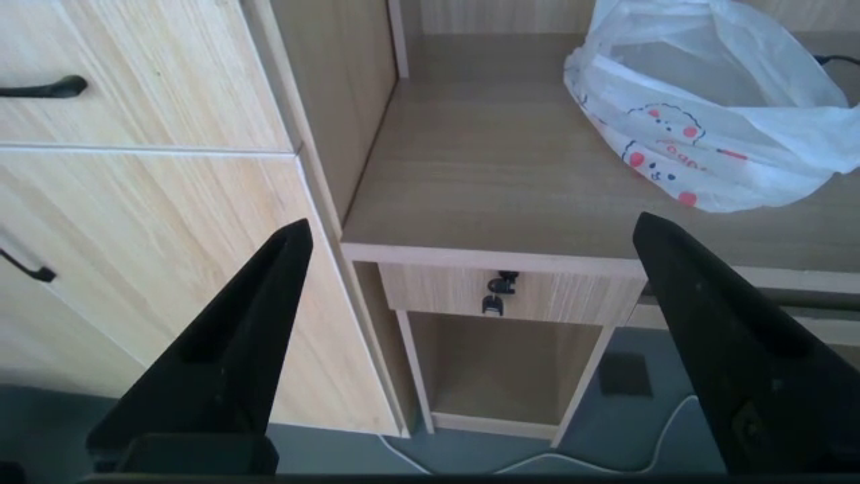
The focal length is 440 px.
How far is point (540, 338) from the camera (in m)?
0.951
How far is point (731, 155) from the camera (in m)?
0.407
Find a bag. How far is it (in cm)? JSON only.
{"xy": [708, 125], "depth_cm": 40.8}
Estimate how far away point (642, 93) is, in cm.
43.1
